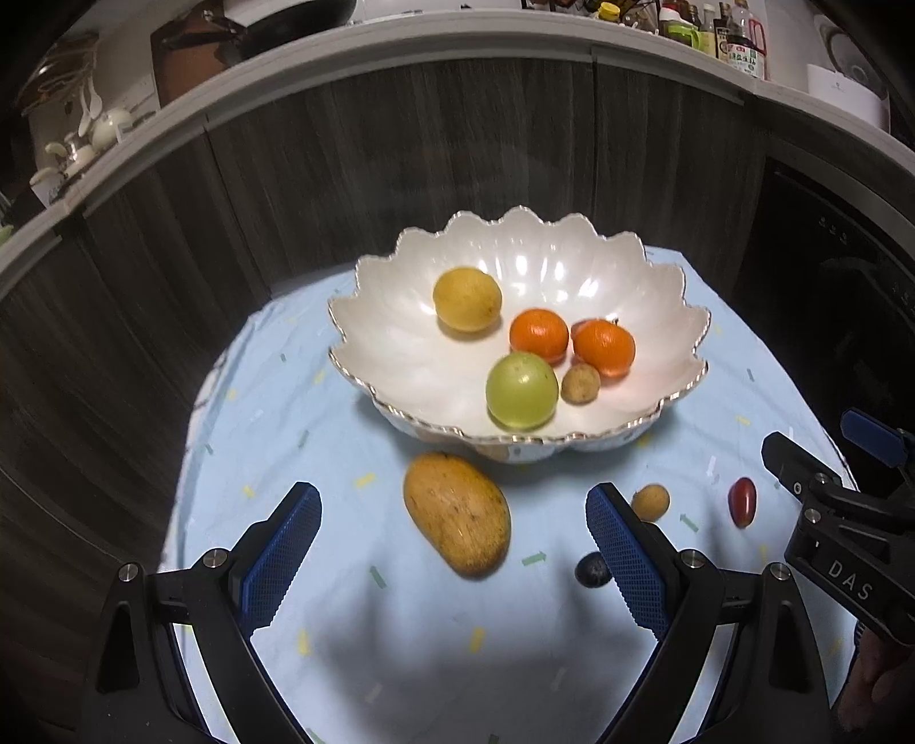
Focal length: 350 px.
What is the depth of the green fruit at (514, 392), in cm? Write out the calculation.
Actual span: about 4.6 cm
Opposite edges: (485, 392), (559, 392)
Apparent span = 559 - 485 = 74 px
Depth = focal length * actual span / apparent span = 350 * 4.6 / 74 = 21.8 cm
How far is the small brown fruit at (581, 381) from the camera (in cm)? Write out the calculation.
Actual span: about 2.9 cm
Opposite edges: (578, 405), (584, 362)
Apparent span = sqrt((584 - 578)^2 + (405 - 362)^2) = 43 px
Depth = focal length * actual span / apparent span = 350 * 2.9 / 43 = 23.6 cm
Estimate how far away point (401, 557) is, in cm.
18.3
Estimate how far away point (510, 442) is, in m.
0.15
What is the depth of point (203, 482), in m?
0.22
